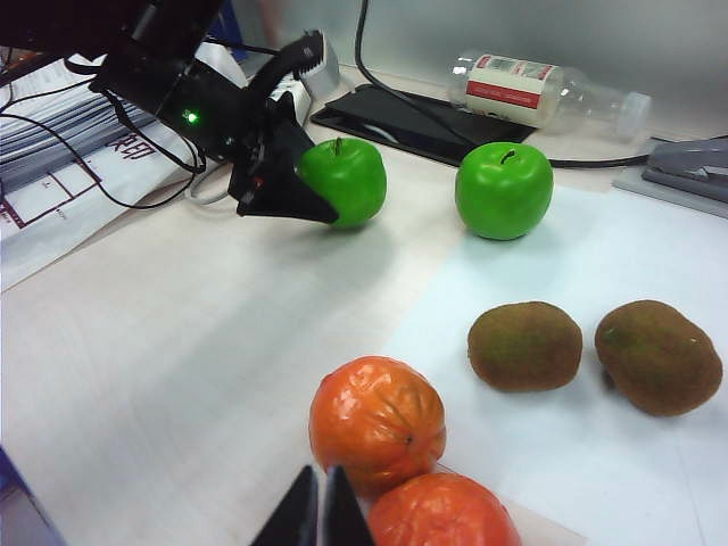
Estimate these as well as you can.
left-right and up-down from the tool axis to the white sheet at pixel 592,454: right by 0.136m and down by 0.170m
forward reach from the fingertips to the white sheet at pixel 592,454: 0.145m
